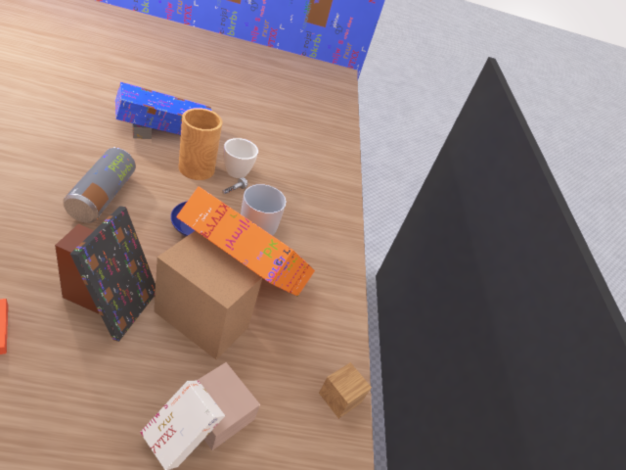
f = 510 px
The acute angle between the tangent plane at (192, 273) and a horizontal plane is 0 degrees.
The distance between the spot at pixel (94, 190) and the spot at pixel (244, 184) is 250 millimetres.
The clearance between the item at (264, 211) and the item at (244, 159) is 76 millimetres.
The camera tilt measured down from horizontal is 43 degrees.
